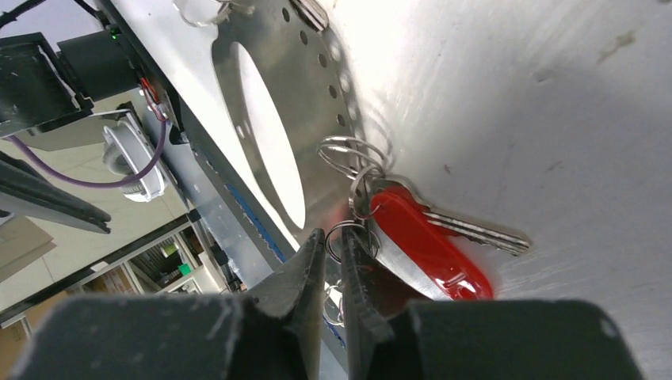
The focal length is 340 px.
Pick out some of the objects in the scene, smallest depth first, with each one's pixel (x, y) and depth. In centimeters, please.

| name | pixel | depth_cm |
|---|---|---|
| silver key | [516, 244] | 8.1 |
| perforated metal plate | [303, 74] | 11.7 |
| cardboard box | [22, 242] | 74.9 |
| cardboard box | [115, 281] | 235.5 |

